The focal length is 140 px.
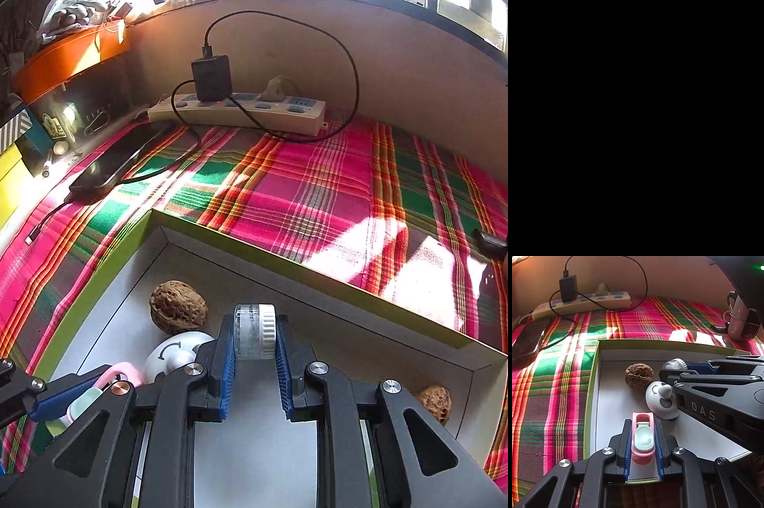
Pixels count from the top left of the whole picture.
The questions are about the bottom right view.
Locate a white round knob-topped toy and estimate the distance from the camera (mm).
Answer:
(662, 400), 127 mm

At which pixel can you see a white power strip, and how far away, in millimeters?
(582, 305), 280 millimeters

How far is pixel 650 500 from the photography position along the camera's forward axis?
90 millimetres

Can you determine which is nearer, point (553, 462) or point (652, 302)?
point (553, 462)

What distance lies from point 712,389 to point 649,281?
43.3cm

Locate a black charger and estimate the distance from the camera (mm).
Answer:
(568, 287), 255 mm

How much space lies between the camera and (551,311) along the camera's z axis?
0.263 meters

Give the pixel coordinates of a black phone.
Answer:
(525, 344)

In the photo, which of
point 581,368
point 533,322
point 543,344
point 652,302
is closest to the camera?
point 581,368

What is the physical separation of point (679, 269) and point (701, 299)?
14.9 centimetres

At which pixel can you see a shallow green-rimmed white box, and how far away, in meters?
(594, 378), 0.135 meters

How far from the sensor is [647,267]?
327 millimetres

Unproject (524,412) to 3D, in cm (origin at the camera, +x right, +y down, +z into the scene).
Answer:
(-13.8, 3.5, 12.9)

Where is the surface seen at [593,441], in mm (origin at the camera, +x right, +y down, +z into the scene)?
(-39, 50, 109)

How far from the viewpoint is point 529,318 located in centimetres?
27.8

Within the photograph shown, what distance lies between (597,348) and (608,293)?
267 mm

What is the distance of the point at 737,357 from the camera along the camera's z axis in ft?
0.404

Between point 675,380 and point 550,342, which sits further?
point 550,342

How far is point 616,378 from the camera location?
0.552 feet

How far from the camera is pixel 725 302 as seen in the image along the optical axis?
43.3 centimetres

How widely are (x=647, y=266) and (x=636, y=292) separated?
0.098m

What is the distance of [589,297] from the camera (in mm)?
301

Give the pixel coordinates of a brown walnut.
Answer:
(639, 376)
